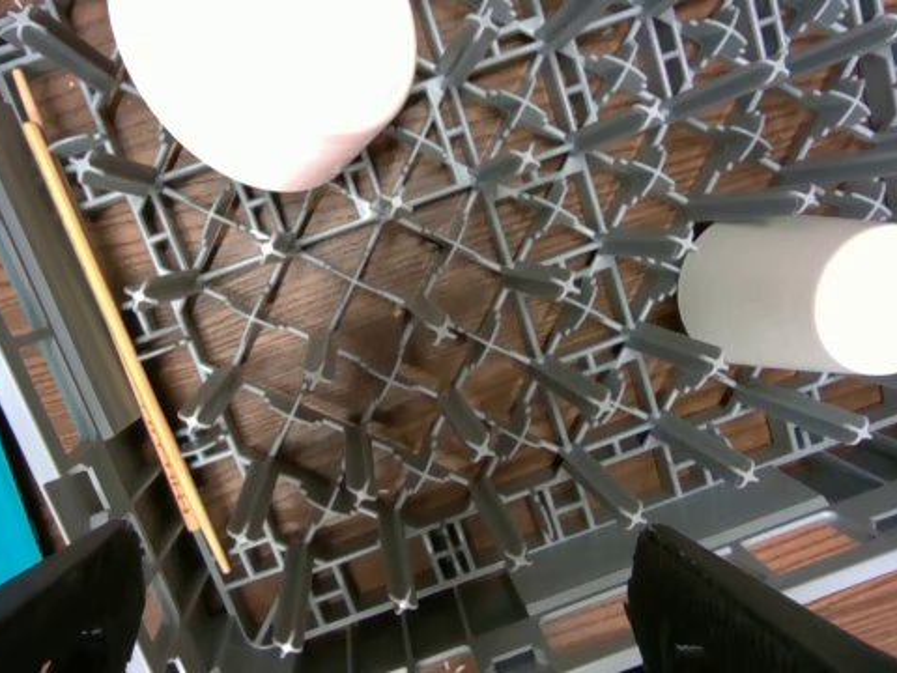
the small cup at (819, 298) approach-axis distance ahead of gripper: 14 centimeters
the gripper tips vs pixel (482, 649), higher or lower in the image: higher
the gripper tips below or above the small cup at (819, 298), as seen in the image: below
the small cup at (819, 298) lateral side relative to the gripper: right
